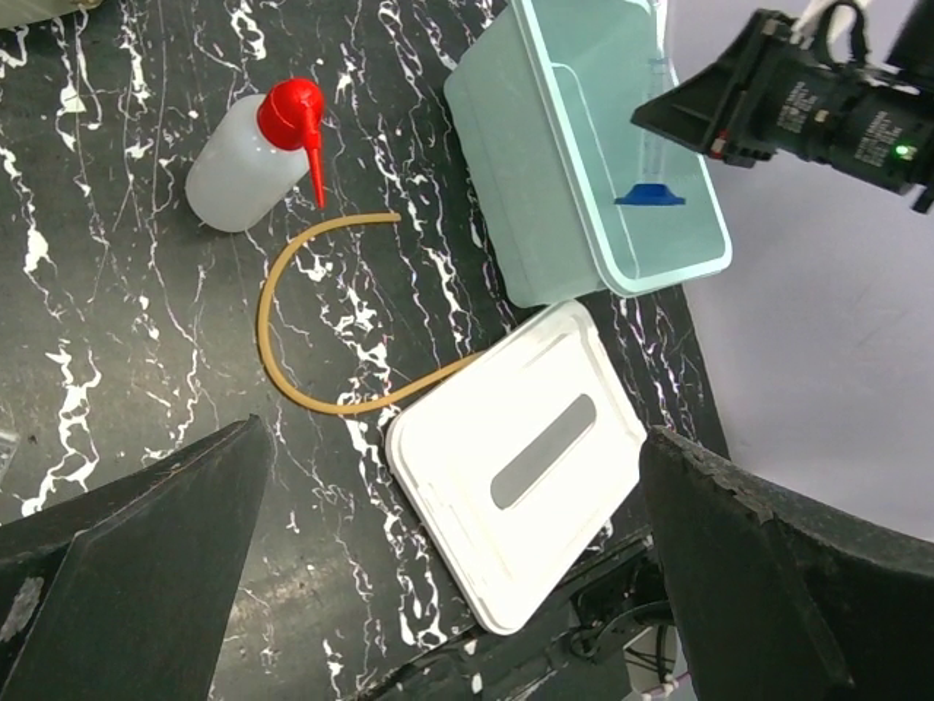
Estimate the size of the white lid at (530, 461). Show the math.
Actual size ≈ 20.6 cm
Endpoints: (474, 364), (581, 550)
Apparent size = √((581 - 474)² + (550 - 364)²) = 215 px
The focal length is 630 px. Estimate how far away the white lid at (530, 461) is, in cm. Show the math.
Depth = focal length × actual size / apparent size = 630 × 20.6 / 215 = 60.4 cm
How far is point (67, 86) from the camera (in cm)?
42.0
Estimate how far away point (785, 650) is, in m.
0.082
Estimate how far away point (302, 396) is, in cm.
47.4
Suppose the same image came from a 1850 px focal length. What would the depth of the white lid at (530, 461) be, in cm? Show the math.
Depth = focal length × actual size / apparent size = 1850 × 20.6 / 215 = 177.3 cm
